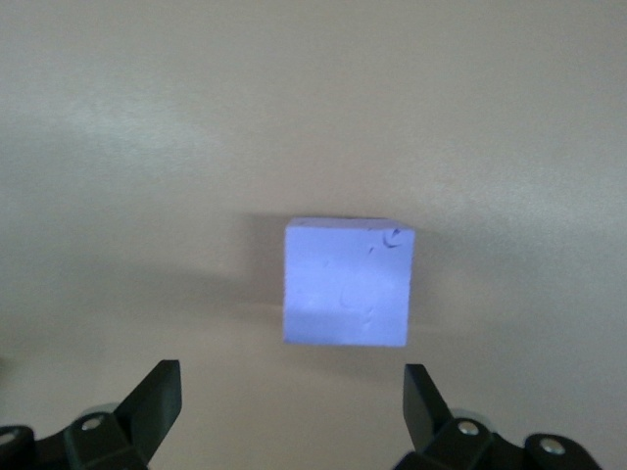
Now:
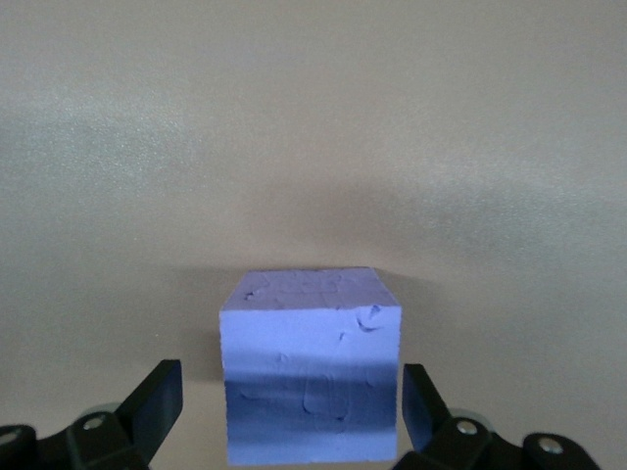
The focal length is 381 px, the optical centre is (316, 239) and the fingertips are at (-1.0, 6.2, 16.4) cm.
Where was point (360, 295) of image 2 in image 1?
[384, 224]
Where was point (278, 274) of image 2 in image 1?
[322, 218]
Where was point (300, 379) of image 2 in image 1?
[339, 280]
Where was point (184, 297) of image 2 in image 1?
[247, 236]
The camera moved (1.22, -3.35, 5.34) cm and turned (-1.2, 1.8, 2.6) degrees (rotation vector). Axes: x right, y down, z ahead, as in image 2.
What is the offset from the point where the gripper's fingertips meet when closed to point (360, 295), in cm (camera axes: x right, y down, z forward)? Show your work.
In image 1: (384, 224)
Lens distortion: small
Without the rotation = (384, 224) rotated by (1.2, -1.8, -2.6) degrees = (371, 213)
Disparity in y = 213 - 295 = -82 px
Pixels from centre = 213 - 239 = -26 px
Depth = (focal length * move down - pixels from centre * move ahead) / disparity = (381 * (-3.35) - (-26) * 5.34) / (-82) = (-1276.35 - (-138.84)) / (-82) = -1137.51 / (-82) = 13.9 cm
Right of the camera = (x - centre x) * depth / focal length = (360 - 316) * 13.9 / 381 = 1.6 cm
Down from the camera = (y - centre y) * depth / focal length = (295 - 239) * 13.9 / 381 = 2.0 cm
Offset = (right, down, depth) - fingertips = (1.6, 2.0, 13.9) - (-1.0, 6.2, 16.4) = (2.6, -4.2, -2.5) cm
Between the fingers? no
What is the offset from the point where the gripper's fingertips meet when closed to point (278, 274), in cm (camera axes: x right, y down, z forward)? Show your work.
In image 1: (322, 218)
Lens distortion: small
Without the rotation = (322, 218) rotated by (1.2, -1.8, -2.6) degrees = (309, 210)
Disparity in y = 210 - 274 = -64 px
Pixels from centre = 210 - 239 = -29 px
Depth = (focal length * move down - pixels from centre * move ahead) / disparity = (381 * (-3.35) - (-29) * 5.34) / (-64) = (-1276.35 - (-154.86)) / (-64) = -1121.49 / (-64) = 17.5 cm
Right of the camera = (x - centre x) * depth / focal length = (278 - 316) * 17.5 / 381 = -1.7 cm
Down from the camera = (y - centre y) * depth / focal length = (274 - 239) * 17.5 / 381 = 1.6 cm
Offset = (right, down, depth) - fingertips = (-1.7, 1.6, 17.5) - (-1.0, 6.2, 16.4) = (-0.7, -4.6, 1.1) cm
Between the fingers? no
